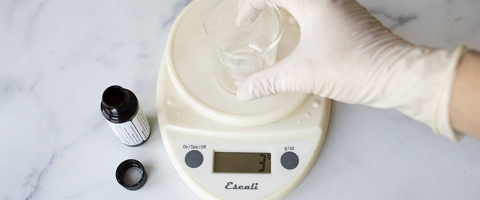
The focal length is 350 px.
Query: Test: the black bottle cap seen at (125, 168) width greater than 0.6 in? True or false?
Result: true
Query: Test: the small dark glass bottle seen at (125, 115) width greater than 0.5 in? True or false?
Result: true
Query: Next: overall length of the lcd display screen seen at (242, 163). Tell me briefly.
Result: About 2.1 in, I think.
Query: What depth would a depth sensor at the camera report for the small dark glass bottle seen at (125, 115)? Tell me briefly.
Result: It's about 11.5 in away.
